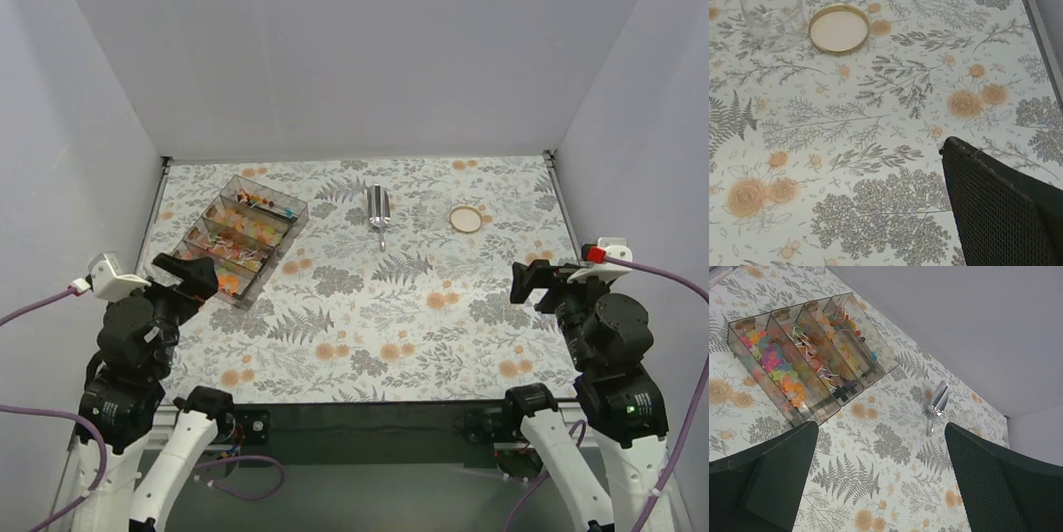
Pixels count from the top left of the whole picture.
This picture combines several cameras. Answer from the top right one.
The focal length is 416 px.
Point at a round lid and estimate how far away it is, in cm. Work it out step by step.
Position in the image: (839, 28)
Edge pixels: (808, 29), (869, 29)
Size in the image = 869 - 808 = 61 px
True size ~ 8.6 cm
Distance = focal length * true size / size in the image = 416 * 8.6 / 61 = 58.6 cm
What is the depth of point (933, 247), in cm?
41.8
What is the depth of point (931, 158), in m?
0.469
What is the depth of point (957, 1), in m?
0.596
